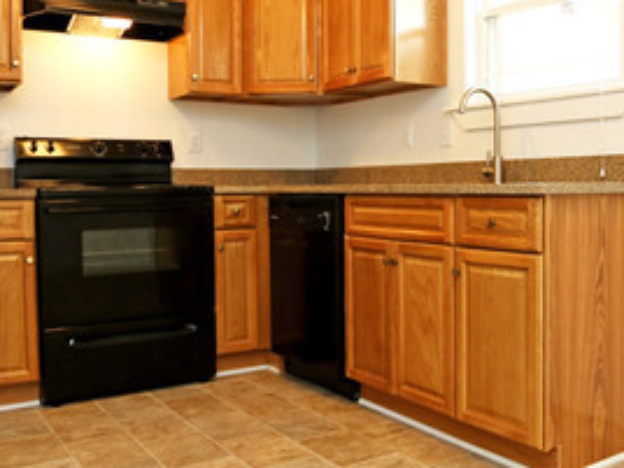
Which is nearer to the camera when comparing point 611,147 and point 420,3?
point 611,147

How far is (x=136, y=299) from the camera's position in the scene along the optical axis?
365cm

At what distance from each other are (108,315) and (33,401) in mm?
494

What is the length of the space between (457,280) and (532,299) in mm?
374

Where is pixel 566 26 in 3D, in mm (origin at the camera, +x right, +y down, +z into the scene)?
(1073, -870, 3059)

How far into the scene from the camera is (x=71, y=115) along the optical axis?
4.15m

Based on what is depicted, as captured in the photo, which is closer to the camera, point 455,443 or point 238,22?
point 455,443

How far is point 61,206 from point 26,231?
7.2 inches

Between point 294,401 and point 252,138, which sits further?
point 252,138

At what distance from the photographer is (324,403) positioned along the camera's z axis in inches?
133

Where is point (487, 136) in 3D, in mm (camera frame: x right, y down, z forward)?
(818, -454, 3416)

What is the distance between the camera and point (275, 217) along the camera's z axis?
389 centimetres

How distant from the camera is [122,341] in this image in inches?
143

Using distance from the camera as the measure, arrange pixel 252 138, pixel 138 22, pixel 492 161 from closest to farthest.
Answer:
pixel 492 161
pixel 138 22
pixel 252 138

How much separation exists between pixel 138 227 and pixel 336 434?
141 cm

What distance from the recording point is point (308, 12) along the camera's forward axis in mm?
4141

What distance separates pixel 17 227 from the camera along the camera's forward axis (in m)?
3.45

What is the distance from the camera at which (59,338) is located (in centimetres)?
348

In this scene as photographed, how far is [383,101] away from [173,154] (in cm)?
125

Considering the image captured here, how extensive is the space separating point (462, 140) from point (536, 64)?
0.54m

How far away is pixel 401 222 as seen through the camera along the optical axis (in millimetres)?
2971

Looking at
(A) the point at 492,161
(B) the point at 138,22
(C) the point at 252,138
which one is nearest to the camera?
(A) the point at 492,161

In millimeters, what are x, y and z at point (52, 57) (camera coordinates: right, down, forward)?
(-1356, -940, 4105)
